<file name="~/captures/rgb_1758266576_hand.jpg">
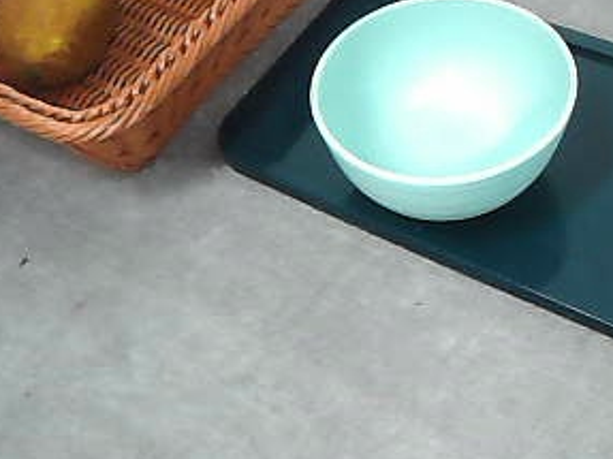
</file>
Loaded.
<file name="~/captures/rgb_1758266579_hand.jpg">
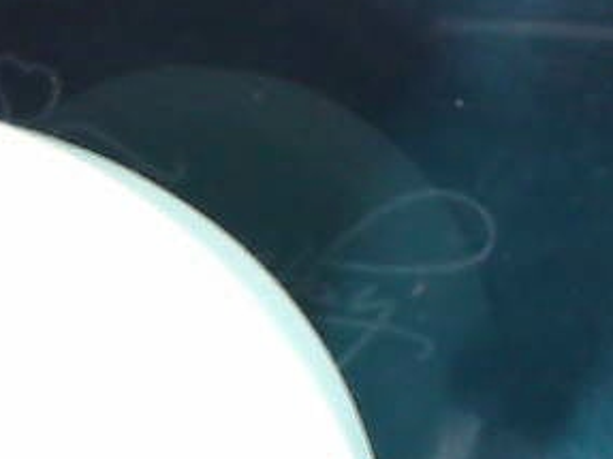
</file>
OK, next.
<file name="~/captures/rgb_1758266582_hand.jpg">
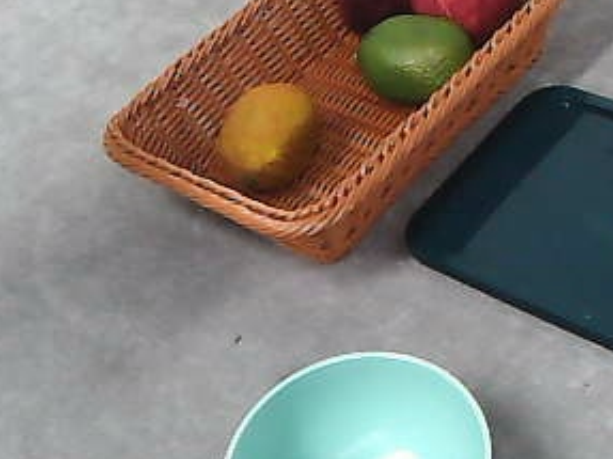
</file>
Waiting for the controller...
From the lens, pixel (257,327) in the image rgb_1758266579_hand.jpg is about 4 in away.
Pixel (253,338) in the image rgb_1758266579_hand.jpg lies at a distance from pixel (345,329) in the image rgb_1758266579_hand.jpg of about 2 in.
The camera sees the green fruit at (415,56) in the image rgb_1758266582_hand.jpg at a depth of 23 in.
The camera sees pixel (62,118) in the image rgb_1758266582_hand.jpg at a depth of 30 in.
